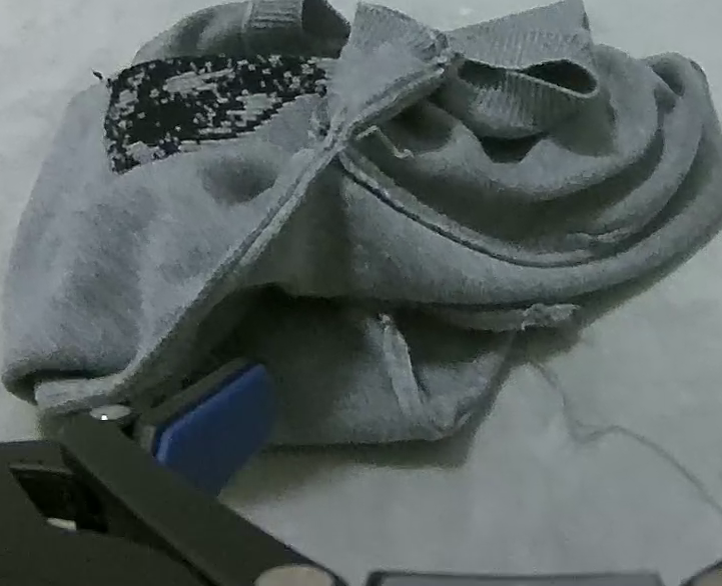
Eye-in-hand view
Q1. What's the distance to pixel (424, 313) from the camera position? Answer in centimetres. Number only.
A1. 23.5

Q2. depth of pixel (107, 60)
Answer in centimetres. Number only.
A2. 38.9

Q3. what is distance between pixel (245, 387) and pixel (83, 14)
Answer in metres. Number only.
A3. 0.405

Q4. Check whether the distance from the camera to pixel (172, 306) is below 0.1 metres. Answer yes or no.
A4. no

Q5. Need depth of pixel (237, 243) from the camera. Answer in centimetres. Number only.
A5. 18.5

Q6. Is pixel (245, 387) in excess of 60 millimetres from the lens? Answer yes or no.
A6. yes

